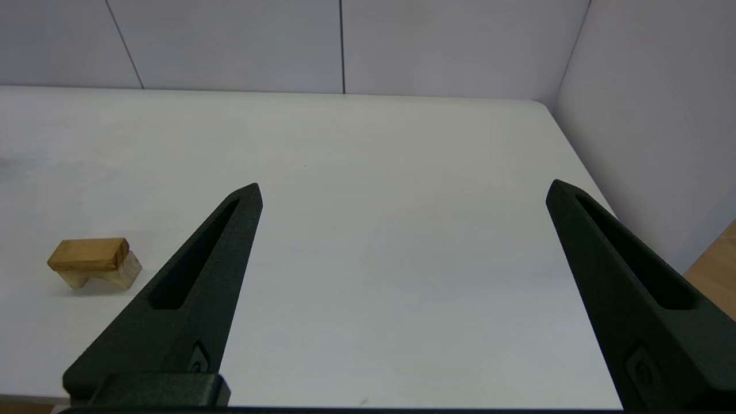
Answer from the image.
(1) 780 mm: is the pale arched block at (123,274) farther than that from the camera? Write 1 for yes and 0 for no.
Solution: 0
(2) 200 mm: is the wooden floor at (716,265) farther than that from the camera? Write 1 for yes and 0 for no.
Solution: 1
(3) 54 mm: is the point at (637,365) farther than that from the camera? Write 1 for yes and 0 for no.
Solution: 1
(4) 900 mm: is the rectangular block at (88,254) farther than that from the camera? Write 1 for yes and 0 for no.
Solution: 0
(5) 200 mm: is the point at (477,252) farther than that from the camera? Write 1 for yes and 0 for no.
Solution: 1
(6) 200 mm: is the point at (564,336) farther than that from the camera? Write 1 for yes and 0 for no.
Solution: 1
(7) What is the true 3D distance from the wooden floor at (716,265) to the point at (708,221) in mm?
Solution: approximately 68 mm
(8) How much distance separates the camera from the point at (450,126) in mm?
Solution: approximately 628 mm
